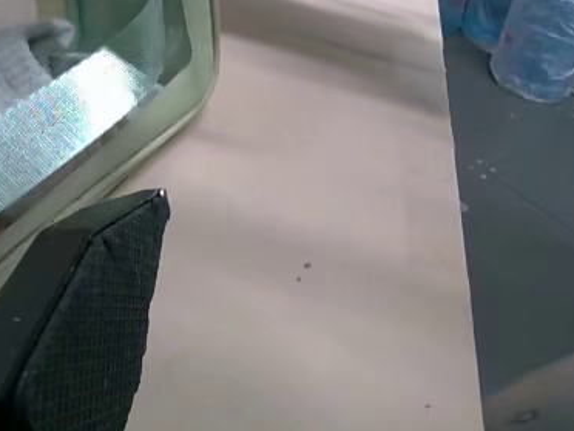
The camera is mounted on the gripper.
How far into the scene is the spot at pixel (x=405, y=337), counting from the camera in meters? 0.223
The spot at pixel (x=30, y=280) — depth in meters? 0.072
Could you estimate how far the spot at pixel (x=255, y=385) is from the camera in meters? 0.205
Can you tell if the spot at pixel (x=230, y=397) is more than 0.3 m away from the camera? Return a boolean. false
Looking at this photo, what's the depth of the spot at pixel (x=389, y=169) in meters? 0.295
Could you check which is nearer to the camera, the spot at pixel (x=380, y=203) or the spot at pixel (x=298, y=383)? spot at pixel (x=298, y=383)
